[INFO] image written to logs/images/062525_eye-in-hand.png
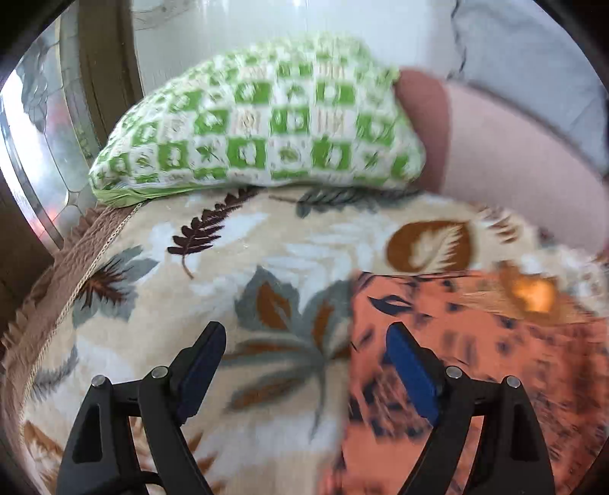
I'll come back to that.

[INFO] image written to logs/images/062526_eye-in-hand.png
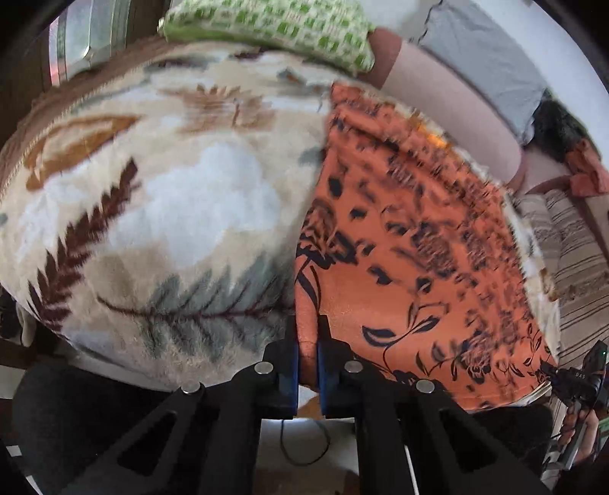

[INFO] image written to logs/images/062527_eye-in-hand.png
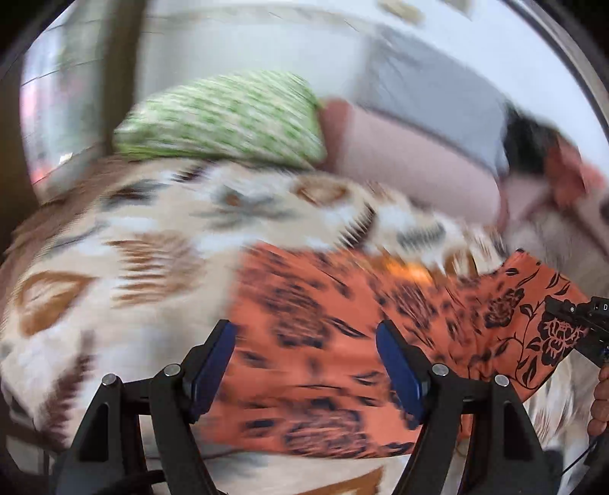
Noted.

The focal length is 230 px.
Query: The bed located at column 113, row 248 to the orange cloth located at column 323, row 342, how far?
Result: 30.7 cm
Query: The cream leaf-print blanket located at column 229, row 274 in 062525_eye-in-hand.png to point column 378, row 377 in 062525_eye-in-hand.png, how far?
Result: 16.7 cm
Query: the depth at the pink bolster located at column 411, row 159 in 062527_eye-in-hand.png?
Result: 59.4 cm
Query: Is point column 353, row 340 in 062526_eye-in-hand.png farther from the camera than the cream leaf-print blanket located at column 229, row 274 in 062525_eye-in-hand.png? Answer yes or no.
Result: No
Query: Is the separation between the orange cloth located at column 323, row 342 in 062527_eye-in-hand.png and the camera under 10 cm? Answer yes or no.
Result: No
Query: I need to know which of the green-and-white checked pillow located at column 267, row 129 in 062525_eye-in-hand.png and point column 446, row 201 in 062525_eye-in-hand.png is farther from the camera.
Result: Point column 446, row 201 in 062525_eye-in-hand.png
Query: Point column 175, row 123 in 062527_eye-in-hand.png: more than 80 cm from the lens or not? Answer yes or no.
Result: No
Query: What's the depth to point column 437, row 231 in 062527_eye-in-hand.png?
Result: 51.6 cm
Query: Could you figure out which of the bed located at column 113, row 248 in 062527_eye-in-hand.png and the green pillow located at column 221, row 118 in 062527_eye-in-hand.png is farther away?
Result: The green pillow
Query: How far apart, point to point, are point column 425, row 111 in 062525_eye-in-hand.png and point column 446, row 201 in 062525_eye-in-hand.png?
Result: 16.4 cm
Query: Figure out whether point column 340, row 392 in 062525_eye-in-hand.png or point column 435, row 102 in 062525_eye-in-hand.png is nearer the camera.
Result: Point column 340, row 392 in 062525_eye-in-hand.png
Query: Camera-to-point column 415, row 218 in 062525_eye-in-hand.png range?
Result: 28.9 cm
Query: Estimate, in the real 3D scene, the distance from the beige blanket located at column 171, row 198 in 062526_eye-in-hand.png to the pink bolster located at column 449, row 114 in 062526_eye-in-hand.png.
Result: 77.2 cm
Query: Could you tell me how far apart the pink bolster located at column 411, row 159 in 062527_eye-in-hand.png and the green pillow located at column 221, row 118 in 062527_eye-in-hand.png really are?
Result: 53.1 cm
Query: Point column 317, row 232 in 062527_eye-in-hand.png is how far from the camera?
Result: 39.0 cm
